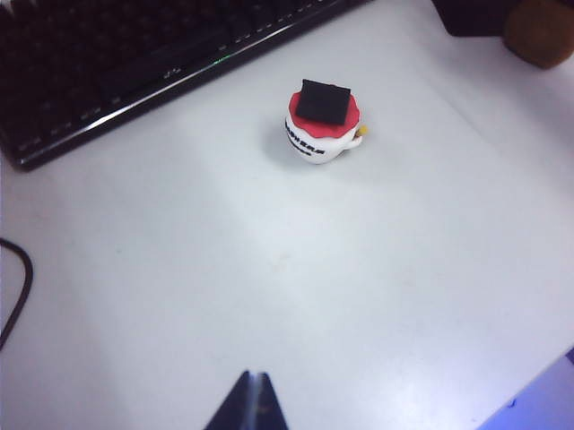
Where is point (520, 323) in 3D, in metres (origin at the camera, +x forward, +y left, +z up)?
(0.273, -0.150, -0.072)

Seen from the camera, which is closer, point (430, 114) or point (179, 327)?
point (179, 327)

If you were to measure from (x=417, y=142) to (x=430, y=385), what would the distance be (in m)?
0.193

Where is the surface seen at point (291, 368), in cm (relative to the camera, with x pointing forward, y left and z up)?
(24.9, 0.2, -9.3)

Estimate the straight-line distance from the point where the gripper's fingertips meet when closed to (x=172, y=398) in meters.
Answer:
0.169

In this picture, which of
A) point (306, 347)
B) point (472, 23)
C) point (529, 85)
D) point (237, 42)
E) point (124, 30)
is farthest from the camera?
point (472, 23)

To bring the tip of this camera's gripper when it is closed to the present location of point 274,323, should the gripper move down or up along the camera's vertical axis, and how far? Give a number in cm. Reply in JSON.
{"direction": "down", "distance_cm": 3.1}

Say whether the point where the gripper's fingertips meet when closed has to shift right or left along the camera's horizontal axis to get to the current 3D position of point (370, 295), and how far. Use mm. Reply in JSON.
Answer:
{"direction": "right", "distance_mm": 61}

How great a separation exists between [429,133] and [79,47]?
0.959 feet

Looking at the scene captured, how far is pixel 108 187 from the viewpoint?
0.304 metres

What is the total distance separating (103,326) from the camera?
254 millimetres

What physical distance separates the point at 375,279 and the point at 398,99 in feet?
0.583

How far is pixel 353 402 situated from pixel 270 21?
1.026ft

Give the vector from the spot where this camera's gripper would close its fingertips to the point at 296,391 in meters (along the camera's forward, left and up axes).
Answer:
(0.148, -0.010, -0.067)

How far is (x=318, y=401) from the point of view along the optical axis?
0.241m

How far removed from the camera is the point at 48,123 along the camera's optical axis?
29.9 centimetres

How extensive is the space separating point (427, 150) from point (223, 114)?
17.5 cm

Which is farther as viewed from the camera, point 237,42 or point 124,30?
point 237,42

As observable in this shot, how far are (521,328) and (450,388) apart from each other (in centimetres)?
6.7

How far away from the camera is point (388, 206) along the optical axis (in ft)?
1.024

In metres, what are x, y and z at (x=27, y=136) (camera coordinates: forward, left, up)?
(0.294, 0.192, 0.057)

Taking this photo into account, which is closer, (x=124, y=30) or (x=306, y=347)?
(x=306, y=347)

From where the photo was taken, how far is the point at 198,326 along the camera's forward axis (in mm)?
258

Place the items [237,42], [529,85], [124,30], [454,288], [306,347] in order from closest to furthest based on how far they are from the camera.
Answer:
[306,347] < [454,288] < [124,30] < [237,42] < [529,85]

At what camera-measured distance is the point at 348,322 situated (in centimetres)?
26.5

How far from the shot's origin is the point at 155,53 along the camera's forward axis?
1.065ft

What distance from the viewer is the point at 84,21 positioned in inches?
12.97
